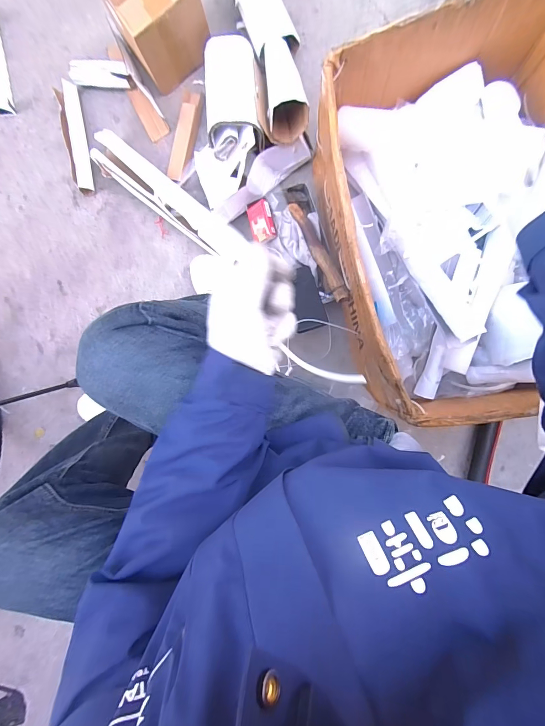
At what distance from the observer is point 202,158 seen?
789 millimetres

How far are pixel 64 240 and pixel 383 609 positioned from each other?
103.8cm

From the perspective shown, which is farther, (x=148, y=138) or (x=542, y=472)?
(x=148, y=138)

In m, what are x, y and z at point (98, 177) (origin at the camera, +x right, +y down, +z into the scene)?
(-0.434, -0.465, 0.849)

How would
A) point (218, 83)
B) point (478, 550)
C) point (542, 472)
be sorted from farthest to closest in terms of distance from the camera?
1. point (218, 83)
2. point (542, 472)
3. point (478, 550)

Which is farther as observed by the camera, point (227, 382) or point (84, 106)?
point (84, 106)

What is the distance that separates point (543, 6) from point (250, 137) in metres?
0.511

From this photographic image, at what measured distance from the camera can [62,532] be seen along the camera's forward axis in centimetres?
41.5

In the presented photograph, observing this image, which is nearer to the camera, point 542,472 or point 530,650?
point 530,650

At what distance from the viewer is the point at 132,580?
0.308 m

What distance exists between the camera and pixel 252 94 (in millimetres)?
712

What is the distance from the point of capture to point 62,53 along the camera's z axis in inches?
32.27

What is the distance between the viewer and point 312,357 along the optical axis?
2.783 ft

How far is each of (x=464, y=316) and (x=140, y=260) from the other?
76.4 cm

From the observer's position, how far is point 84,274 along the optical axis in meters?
0.897

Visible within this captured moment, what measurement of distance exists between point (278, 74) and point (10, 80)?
0.659 m

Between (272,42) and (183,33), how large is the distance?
0.623 feet

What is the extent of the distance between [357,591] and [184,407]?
0.217 m

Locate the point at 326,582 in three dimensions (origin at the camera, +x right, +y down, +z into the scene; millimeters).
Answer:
(33, 136, 211)

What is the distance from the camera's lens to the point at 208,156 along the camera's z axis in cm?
77.6

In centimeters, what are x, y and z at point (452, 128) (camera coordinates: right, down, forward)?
(35.9, -46.8, 67.8)

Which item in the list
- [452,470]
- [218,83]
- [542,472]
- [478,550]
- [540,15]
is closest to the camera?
[478,550]

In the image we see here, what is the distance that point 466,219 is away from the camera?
2.069 feet
